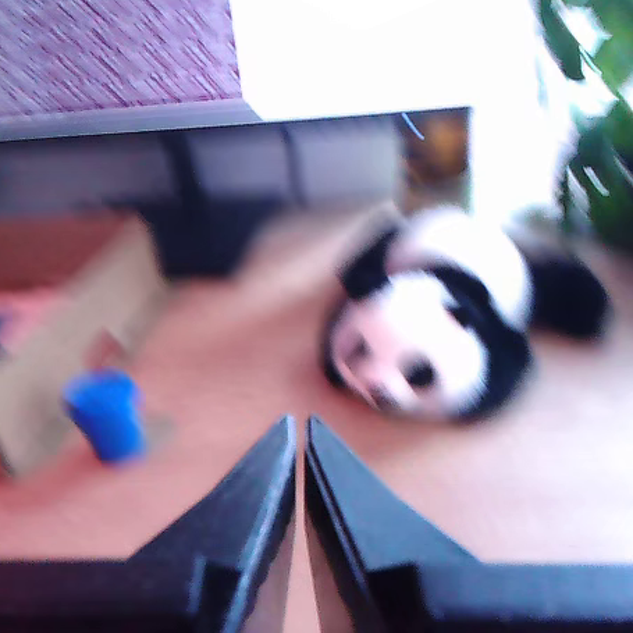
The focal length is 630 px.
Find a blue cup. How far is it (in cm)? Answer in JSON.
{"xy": [107, 413], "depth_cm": 31.8}
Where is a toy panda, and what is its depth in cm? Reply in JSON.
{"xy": [445, 329], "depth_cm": 31.2}
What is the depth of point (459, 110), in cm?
43.5
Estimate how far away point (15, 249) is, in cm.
51.0
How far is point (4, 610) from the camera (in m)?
0.052
